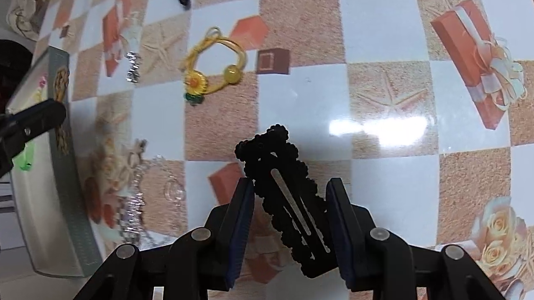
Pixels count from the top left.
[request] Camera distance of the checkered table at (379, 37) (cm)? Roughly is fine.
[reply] 17 centimeters
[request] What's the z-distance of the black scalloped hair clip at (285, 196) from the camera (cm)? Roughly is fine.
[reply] 12 centimeters
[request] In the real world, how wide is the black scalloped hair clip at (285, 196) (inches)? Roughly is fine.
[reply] 1 inch
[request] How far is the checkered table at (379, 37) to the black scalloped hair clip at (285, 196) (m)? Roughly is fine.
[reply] 0.13 meters
